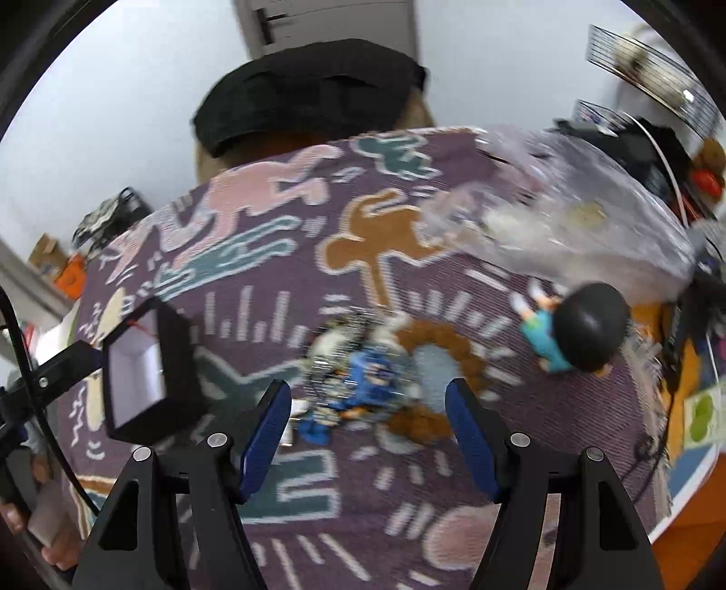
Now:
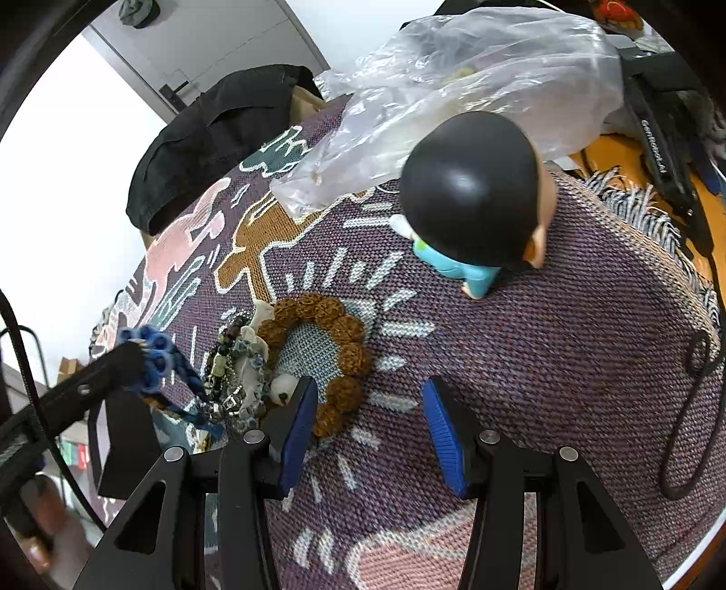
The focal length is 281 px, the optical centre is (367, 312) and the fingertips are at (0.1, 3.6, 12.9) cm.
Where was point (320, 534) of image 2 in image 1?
[420, 507]
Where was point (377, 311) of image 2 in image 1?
[486, 356]
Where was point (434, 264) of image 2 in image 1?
[535, 343]
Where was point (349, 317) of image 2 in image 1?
[473, 356]
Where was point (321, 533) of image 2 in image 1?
[420, 506]
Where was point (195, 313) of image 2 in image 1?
[287, 278]
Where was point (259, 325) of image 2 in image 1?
[394, 332]
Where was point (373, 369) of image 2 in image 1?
[477, 397]
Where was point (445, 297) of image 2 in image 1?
[531, 365]
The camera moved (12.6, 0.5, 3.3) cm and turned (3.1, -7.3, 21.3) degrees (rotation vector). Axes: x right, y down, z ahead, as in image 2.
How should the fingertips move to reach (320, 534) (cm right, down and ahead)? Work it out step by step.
Same point in image 1: (420, 507)
Lens distortion: too large to triangulate
Depth by eye ≈ 10.9 cm
Right of the camera ≈ -2.4 cm
Down from the camera ≈ 11.4 cm
From the fingertips = (right, down, depth) - fingertips = (-2.4, 11.4, 10.9) - (0.1, 3.6, 12.9) = (-2.5, 7.8, -2.0) cm
Is that point where the fingertips would close? no
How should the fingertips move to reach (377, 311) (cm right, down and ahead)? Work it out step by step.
Same point in image 1: (486, 356)
Lens distortion: too large to triangulate
Depth by eye ≈ 16.3 cm
Right of the camera = (x - centre x) · depth / focal length = (377 - 367) · 16.3 / 281 = 0.6 cm
Down from the camera = (y - centre y) · depth / focal length = (311 - 312) · 16.3 / 281 = -0.1 cm
From the fingertips = (right, down, depth) - fingertips = (0.6, -0.1, 16.3) - (0.1, 3.6, 12.9) = (0.5, -3.7, 3.4) cm
Is that point where the fingertips would close? no
